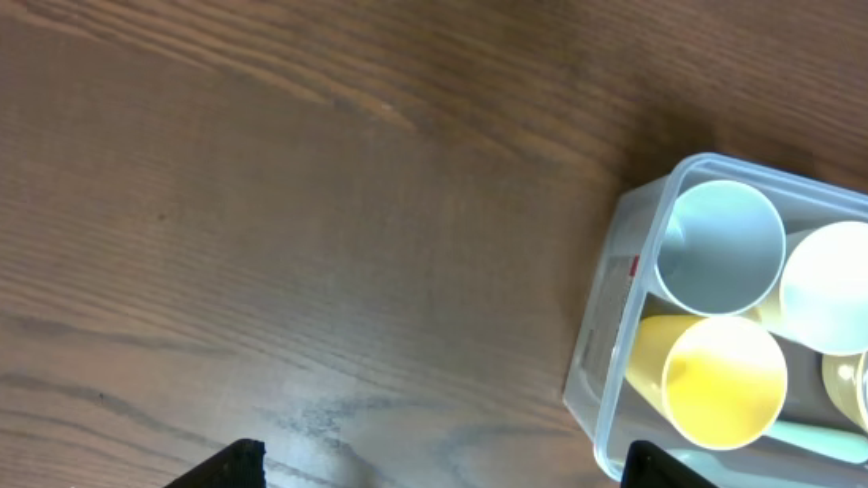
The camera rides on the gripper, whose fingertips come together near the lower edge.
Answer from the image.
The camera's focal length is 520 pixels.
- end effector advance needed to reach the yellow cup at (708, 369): 19.5 centimeters
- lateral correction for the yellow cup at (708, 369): Right
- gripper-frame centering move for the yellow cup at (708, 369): 17.1 centimeters to the right; 11.7 centimeters down
